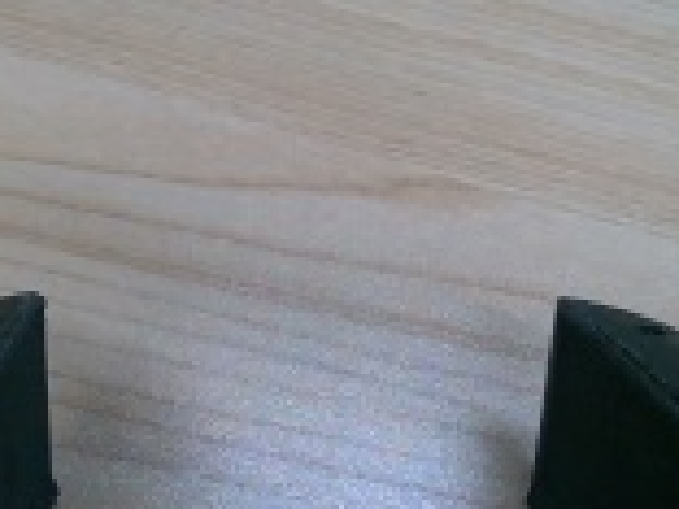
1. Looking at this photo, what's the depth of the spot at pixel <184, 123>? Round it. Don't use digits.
fourteen centimetres
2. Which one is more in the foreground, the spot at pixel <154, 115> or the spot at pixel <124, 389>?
the spot at pixel <124, 389>
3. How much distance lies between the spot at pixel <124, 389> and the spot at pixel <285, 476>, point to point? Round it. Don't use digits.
two centimetres
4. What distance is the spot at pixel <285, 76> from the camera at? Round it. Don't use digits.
fourteen centimetres
